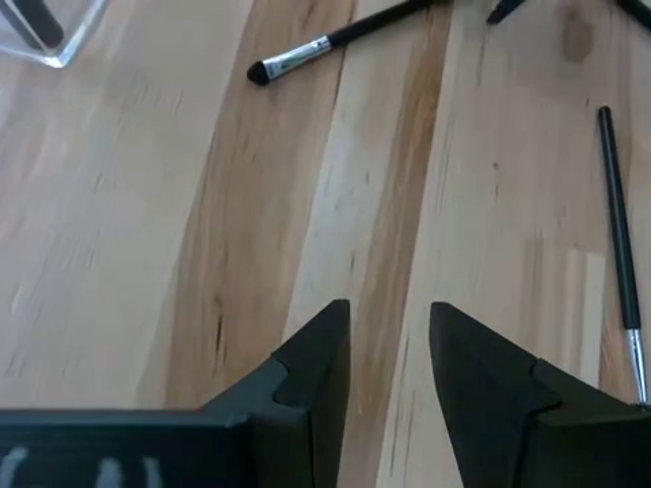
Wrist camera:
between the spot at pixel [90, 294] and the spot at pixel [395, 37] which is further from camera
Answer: Of the spot at pixel [90, 294] and the spot at pixel [395, 37], the more distant from the viewpoint is the spot at pixel [395, 37].
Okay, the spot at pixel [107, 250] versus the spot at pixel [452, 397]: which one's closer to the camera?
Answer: In this photo, of the spot at pixel [107, 250] and the spot at pixel [452, 397], the one closer to the camera is the spot at pixel [452, 397].
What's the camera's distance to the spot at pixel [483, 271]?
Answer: The range from the camera to the spot at pixel [483, 271] is 17.7 centimetres.
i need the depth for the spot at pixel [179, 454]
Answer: The depth of the spot at pixel [179, 454] is 3.6 centimetres.
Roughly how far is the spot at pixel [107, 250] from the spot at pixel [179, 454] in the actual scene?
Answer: The spot at pixel [107, 250] and the spot at pixel [179, 454] sit about 14.2 centimetres from each other.
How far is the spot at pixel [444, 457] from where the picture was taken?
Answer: Seen from the camera, the spot at pixel [444, 457] lies at a depth of 15.9 centimetres.
